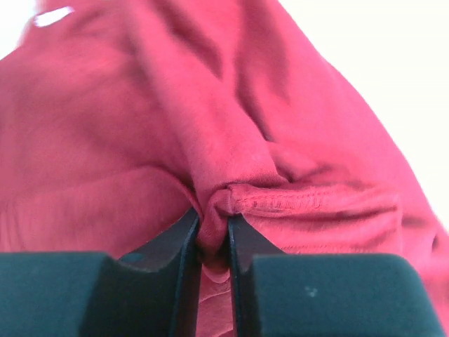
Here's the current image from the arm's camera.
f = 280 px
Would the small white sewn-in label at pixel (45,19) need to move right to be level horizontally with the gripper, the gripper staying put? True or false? True
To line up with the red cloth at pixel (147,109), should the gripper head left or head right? left
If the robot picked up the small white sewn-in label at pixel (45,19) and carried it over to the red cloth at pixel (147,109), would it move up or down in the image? down
